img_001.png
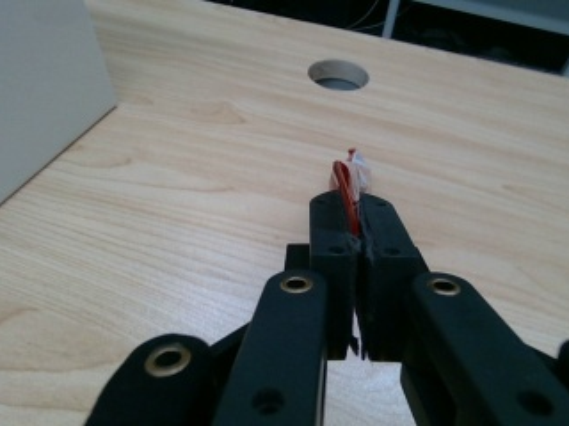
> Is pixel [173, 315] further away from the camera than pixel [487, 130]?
No.
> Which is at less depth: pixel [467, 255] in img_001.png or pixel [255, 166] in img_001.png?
Pixel [467, 255] in img_001.png is closer to the camera.
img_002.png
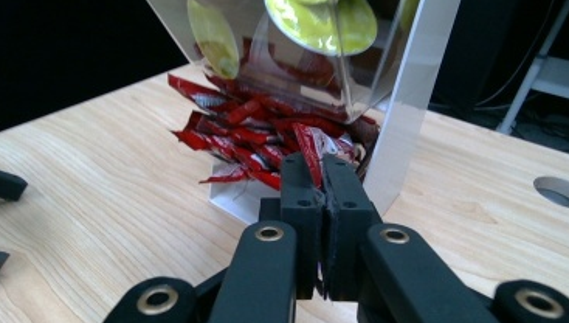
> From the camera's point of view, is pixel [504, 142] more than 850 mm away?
No.
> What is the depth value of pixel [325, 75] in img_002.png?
The depth is 160 mm.
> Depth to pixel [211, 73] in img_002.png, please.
It's roughly 222 mm from the lens.
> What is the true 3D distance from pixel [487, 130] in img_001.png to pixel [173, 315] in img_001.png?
Around 244 mm, point to point.
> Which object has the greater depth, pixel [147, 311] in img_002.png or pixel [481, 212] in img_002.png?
Pixel [481, 212] in img_002.png is further away.
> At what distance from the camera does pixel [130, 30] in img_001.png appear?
345 mm or so.
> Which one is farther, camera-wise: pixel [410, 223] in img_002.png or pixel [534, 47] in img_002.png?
My answer is pixel [534, 47] in img_002.png.
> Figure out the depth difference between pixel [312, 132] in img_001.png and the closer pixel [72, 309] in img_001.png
Close to 89 mm.
